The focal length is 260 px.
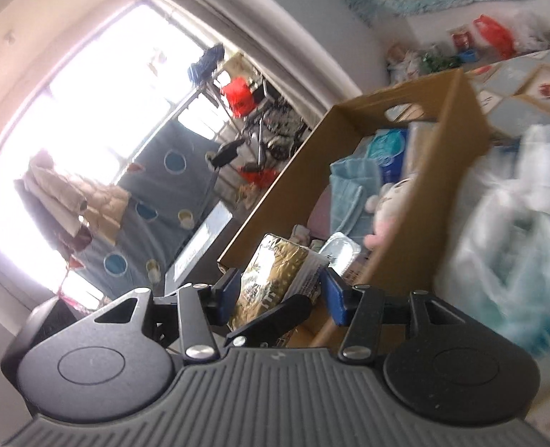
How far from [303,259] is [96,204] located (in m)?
1.989

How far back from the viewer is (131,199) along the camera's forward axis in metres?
2.080

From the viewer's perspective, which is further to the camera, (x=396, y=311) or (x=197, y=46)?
(x=197, y=46)

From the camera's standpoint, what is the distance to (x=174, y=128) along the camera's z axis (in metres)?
2.194

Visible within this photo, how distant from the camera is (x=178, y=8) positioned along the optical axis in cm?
119.2

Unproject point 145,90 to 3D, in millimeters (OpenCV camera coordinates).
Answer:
(-1279, -1294, 2173)

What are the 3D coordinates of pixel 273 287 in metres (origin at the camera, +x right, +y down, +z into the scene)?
(-0.001, 0.033, 0.134)

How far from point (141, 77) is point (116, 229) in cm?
156.7

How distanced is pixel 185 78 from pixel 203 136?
2.217ft

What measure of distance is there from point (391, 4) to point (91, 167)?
2783 mm

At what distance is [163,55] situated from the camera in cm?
201.6

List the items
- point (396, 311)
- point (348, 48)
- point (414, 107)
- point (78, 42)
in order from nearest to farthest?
1. point (396, 311)
2. point (414, 107)
3. point (348, 48)
4. point (78, 42)

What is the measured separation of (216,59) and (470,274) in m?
2.339

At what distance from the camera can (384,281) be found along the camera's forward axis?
21.1 centimetres

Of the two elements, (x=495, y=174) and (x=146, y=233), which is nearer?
(x=495, y=174)

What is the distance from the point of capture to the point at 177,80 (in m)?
2.279

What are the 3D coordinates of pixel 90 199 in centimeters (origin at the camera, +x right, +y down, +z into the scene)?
(-132.8, -15.9, 158.9)

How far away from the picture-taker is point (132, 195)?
81.92 inches

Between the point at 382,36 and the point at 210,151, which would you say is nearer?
the point at 382,36

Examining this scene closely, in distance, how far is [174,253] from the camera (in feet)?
7.501

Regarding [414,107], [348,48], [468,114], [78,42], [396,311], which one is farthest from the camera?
[78,42]

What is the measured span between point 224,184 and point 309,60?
4.649 ft

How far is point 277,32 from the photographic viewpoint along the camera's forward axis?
1295 millimetres
